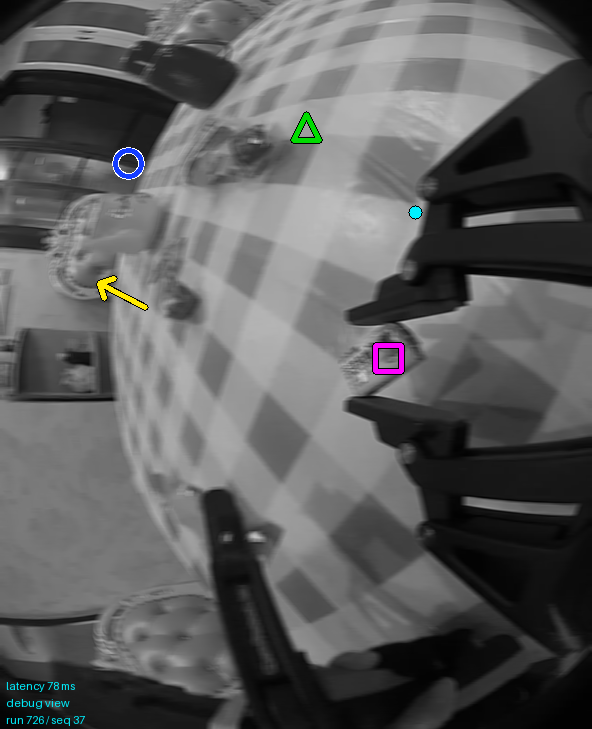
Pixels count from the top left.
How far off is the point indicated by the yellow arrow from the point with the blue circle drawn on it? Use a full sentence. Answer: The estimated distance from the point indicated by the yellow arrow to the point with the blue circle drawn on it is 104.0 cm.
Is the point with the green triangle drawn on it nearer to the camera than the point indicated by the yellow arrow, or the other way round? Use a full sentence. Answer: Between the point with the green triangle drawn on it and the point indicated by the yellow arrow, the nearer to the camera turns out to be the point with the green triangle drawn on it.
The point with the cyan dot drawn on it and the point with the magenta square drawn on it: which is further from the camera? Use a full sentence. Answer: Depth comparison of the point with the cyan dot drawn on it and the point with the magenta square drawn on it: the farther is the point with the cyan dot drawn on it.
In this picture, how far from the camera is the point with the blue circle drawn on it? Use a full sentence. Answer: From where the picture was taken, the point with the blue circle drawn on it is about 136.7 cm away.
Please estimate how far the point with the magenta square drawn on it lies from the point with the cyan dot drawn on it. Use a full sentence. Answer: The actual distance between the point with the magenta square drawn on it and the point with the cyan dot drawn on it is close to 10.2 cm.
